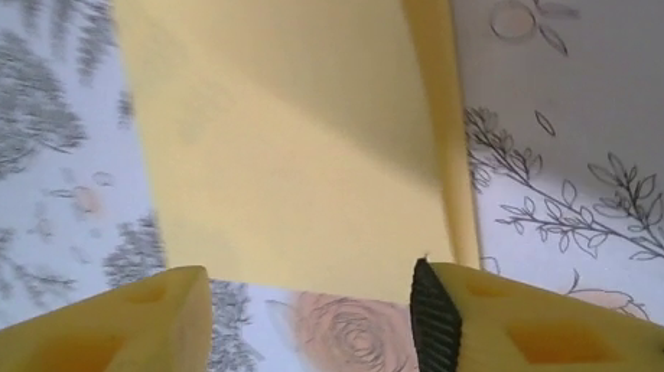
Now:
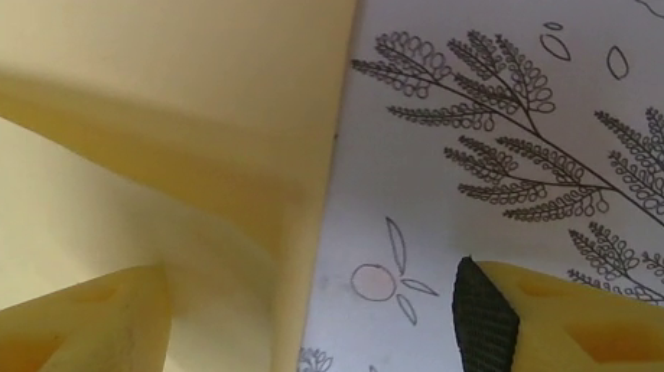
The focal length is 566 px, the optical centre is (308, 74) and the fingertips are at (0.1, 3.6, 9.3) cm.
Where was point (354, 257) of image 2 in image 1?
out of view
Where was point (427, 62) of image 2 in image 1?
out of view
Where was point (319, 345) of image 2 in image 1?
[480, 102]
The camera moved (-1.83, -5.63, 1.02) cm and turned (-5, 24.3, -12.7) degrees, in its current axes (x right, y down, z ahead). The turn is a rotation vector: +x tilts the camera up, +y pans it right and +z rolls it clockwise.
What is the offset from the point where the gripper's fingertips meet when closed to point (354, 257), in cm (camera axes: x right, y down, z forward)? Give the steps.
In image 1: out of view, so can't triangulate
Estimated depth ≈ 10.6 cm
Right of the camera = (x - centre x) × depth / focal length = (354 - 308) × 10.6 / 566 = 0.9 cm
Down from the camera = (y - centre y) × depth / focal length = (257 - 74) × 10.6 / 566 = 3.4 cm
From the fingertips = (right, down, depth) - fingertips = (0.9, 3.4, 10.6) - (0.1, 3.6, 9.3) = (0.8, -0.2, 1.3) cm
Between the fingers? maybe
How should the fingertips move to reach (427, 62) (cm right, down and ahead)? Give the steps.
In image 1: out of view, so can't triangulate
Estimated depth ≈ 9.5 cm
Right of the camera = (x - centre x) × depth / focal length = (427 - 308) × 9.5 / 566 = 2.0 cm
Down from the camera = (y - centre y) × depth / focal length = (62 - 74) × 9.5 / 566 = -0.2 cm
From the fingertips = (right, down, depth) - fingertips = (2.0, -0.2, 9.5) - (0.1, 3.6, 9.3) = (1.9, -3.8, 0.2) cm
Between the fingers? no
